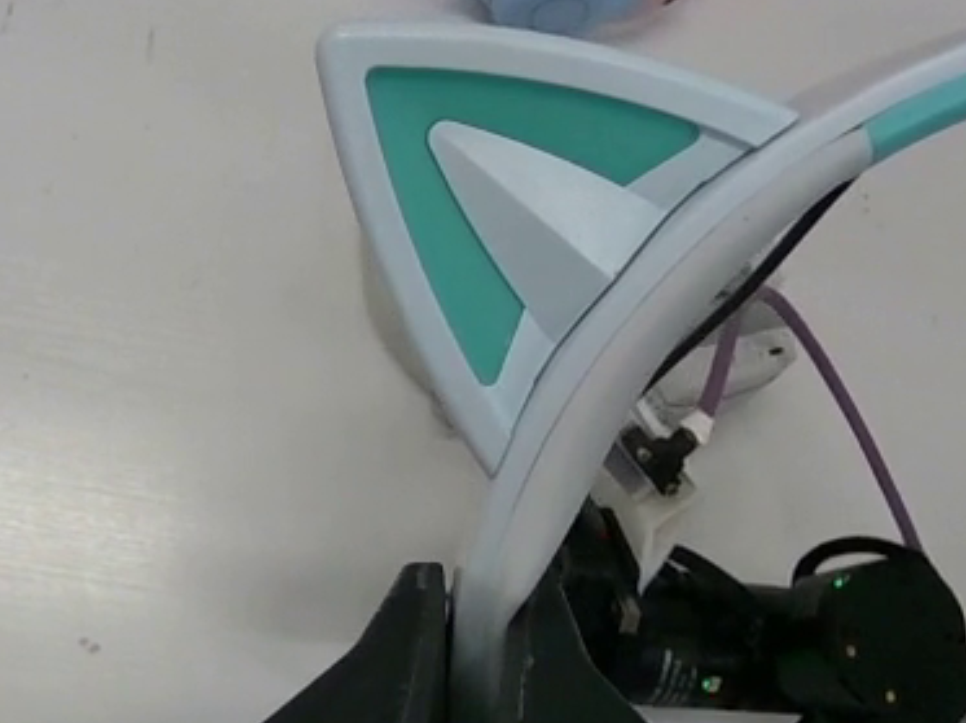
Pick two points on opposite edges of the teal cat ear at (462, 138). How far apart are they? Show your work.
Physical size ≈ 4.0 cm
Endpoints: (338, 31), (617, 271)
Size in pixels = sqrt((617 - 338)^2 + (271 - 31)^2) = 368 px
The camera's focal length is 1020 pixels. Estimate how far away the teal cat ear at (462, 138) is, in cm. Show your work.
Depth = focal length * physical size / size in pixels = 1020 * 4.0 / 368 = 11.1 cm
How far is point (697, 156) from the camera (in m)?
0.11
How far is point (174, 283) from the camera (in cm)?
49.2
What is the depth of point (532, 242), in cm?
11.2
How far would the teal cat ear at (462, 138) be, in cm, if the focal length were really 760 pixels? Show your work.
Depth = focal length * physical size / size in pixels = 760 * 4.0 / 368 = 8.3 cm
